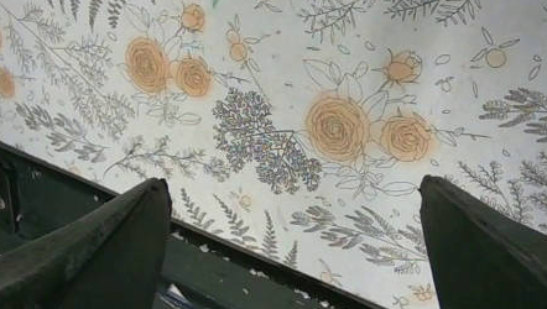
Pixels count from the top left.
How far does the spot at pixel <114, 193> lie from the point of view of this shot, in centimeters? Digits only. 44.0
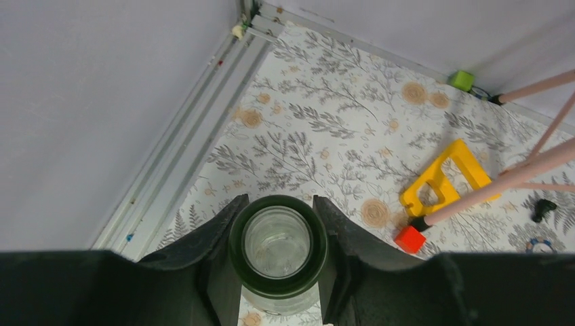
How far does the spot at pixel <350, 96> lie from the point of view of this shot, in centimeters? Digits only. 44.9
